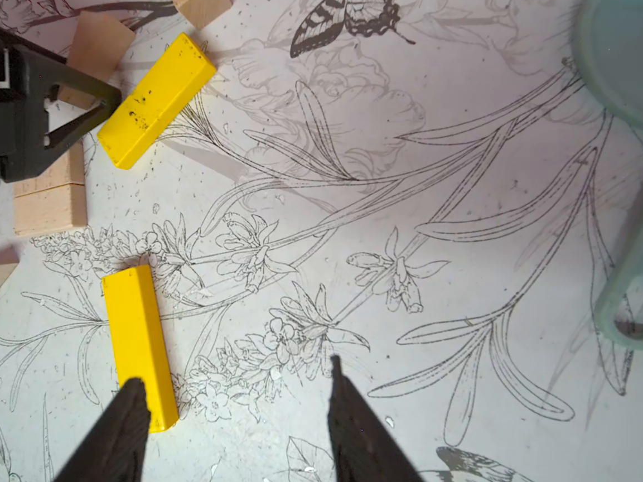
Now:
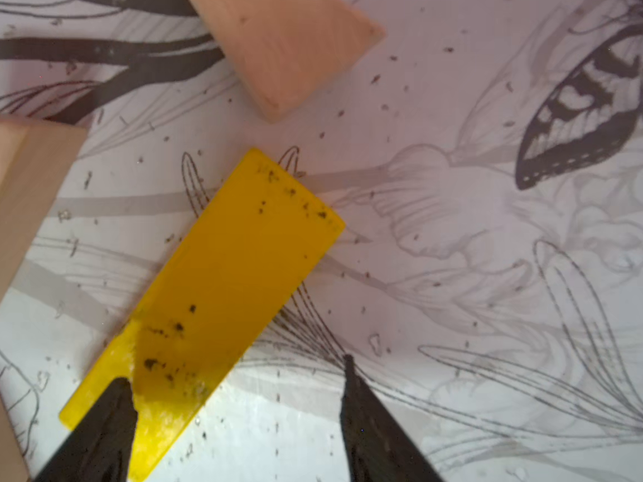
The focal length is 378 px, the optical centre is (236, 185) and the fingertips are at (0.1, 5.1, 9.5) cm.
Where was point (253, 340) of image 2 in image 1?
[175, 117]
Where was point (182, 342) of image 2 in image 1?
[144, 105]
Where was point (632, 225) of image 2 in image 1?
[338, 74]
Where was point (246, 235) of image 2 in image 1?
[173, 64]
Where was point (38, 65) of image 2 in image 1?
[124, 11]
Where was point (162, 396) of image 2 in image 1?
[132, 127]
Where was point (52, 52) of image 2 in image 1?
[129, 6]
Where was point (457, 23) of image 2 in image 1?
out of view
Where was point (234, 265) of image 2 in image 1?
[167, 76]
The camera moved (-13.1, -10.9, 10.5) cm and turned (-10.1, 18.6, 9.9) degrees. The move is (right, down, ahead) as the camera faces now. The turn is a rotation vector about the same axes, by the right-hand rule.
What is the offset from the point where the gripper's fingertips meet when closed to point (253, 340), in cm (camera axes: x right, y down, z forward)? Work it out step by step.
Match in image 1: (175, 117)
Lens distortion: small, but non-square pixels can throw off triangulation
Depth ≈ 9.9 cm
Right of the camera ≈ 0.5 cm
Down from the camera ≈ 3.8 cm
From the fingertips = (right, down, depth) - fingertips = (0.5, 3.8, 9.9) - (0.1, 5.1, 9.5) = (0.4, -1.3, 0.4) cm
Between the fingers? maybe
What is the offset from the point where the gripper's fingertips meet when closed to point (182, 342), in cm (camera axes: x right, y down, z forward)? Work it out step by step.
Match in image 1: (144, 105)
Lens distortion: small, but non-square pixels can throw off triangulation
Depth ≈ 10.0 cm
Right of the camera ≈ -1.4 cm
Down from the camera ≈ 3.9 cm
From the fingertips = (right, down, depth) - fingertips = (-1.4, 3.9, 10.0) - (0.1, 5.1, 9.5) = (-1.5, -1.2, 0.5) cm
Between the fingers? maybe
